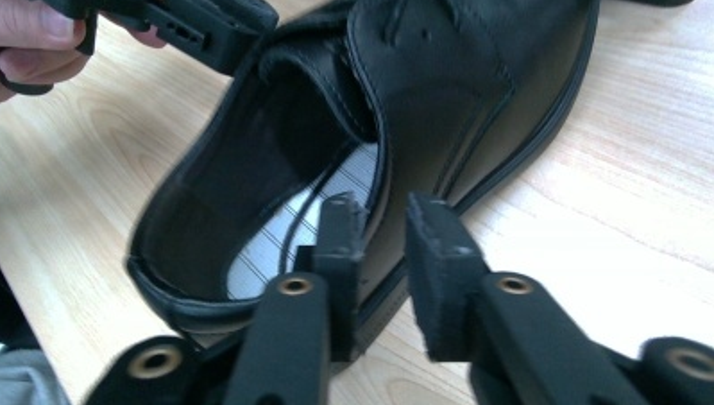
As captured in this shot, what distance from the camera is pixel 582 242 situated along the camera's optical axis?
171mm

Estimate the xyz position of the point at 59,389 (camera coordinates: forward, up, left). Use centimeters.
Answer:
(23.3, -11.5, 18.2)

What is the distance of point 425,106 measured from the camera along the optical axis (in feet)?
0.383

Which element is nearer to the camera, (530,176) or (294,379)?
(294,379)

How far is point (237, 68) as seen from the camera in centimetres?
16.7

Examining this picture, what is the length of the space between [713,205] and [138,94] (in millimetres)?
369

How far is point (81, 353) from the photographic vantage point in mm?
226

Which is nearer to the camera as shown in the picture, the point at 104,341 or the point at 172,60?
the point at 104,341

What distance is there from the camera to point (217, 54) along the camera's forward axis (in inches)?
6.55

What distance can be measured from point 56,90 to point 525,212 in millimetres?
412

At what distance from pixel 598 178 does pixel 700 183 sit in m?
0.037

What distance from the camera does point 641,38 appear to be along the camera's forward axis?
20.2 cm

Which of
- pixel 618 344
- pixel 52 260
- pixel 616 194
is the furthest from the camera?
pixel 52 260

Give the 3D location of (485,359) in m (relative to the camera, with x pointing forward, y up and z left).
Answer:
(0.067, -0.027, -0.022)

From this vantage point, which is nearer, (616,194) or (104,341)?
(616,194)

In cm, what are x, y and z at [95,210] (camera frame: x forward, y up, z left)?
(27.3, -0.6, 18.7)

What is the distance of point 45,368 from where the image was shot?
0.802 feet

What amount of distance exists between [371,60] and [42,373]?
0.952 ft

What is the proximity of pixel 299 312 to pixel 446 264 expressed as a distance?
0.028m

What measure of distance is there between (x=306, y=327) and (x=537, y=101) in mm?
157

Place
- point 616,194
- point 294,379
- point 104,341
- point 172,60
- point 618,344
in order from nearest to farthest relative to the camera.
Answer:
1. point 294,379
2. point 618,344
3. point 616,194
4. point 104,341
5. point 172,60

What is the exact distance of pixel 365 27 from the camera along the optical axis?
0.108m

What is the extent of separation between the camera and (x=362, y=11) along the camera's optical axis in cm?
10.8
